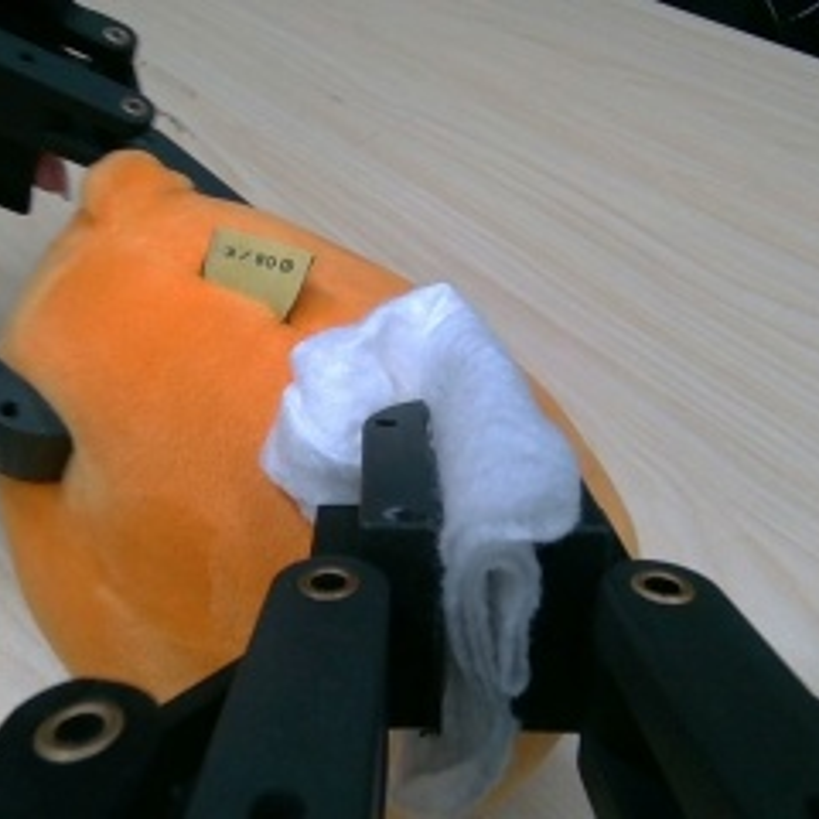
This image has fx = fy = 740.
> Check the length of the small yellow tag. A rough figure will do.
Physically, the small yellow tag is about 0.02 m in length.
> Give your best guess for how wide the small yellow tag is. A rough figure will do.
For the small yellow tag, the width is 0.01 m.
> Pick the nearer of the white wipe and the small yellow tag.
Between the small yellow tag and the white wipe, the nearer to the camera turns out to be the white wipe.
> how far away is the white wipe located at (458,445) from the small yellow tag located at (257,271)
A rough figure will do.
The real-world distance between the small yellow tag and the white wipe is approximately 0.06 m.
